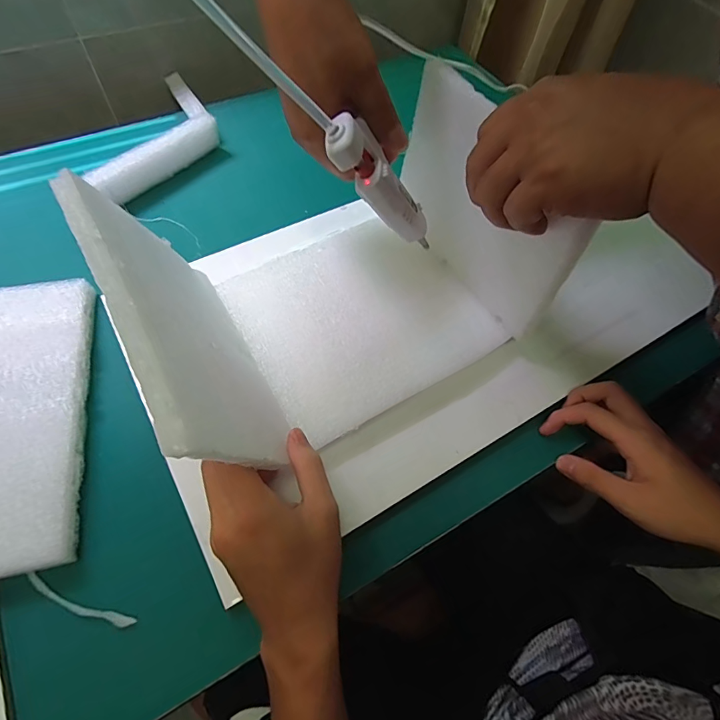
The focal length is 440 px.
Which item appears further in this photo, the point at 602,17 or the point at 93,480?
the point at 602,17

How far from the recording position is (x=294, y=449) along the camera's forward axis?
29.8 centimetres

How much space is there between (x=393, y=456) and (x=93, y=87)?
68.2 centimetres

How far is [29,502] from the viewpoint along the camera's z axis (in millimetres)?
301

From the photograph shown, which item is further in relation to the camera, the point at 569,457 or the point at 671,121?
the point at 569,457

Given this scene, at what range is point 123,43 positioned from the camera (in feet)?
1.950

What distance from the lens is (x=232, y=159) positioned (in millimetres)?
543

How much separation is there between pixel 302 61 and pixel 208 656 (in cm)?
40.3

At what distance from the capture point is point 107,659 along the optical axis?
27.9 cm

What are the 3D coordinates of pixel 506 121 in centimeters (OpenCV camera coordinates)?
(8.8, -14.3, 26.3)

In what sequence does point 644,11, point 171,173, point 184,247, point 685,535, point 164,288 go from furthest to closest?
1. point 644,11
2. point 171,173
3. point 184,247
4. point 685,535
5. point 164,288

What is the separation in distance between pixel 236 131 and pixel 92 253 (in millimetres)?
416

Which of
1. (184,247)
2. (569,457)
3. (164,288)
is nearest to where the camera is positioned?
(164,288)

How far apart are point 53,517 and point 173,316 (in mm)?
171

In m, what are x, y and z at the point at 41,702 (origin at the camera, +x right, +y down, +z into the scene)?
(-0.194, 0.209, 0.268)

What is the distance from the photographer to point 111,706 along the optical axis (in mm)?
268

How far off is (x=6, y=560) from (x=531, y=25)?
94.8cm

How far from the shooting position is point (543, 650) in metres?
0.442

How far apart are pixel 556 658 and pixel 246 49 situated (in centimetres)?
57.1

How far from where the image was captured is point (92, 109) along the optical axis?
2.127ft

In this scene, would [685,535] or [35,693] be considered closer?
[35,693]

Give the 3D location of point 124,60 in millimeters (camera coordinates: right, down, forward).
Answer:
(-327, -416, 609)

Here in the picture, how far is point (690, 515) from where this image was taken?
0.309m
